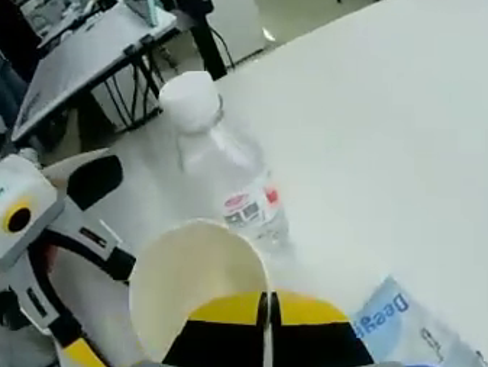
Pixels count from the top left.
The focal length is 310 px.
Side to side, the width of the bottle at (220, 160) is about 45 millimeters.
